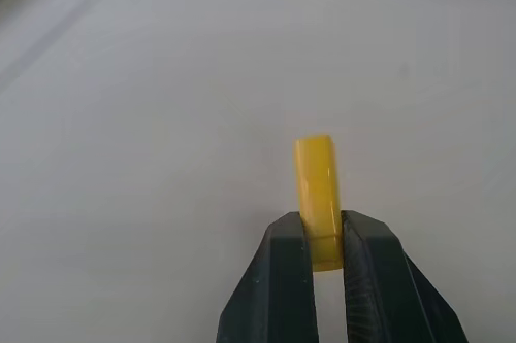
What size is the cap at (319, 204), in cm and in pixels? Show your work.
True size ≈ 3.1 cm
Edge pixels: (312, 136), (327, 270)
Size in pixels = sqrt((327 - 312)^2 + (270 - 136)^2) = 135 px
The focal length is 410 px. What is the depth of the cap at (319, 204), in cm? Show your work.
Depth = focal length * true size / size in pixels = 410 * 3.1 / 135 = 9.4 cm
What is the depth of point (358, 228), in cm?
8.4
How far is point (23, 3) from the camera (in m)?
0.192
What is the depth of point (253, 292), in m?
0.069
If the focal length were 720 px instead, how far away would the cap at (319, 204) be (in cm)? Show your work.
Depth = focal length * true size / size in pixels = 720 * 3.1 / 135 = 16.5 cm
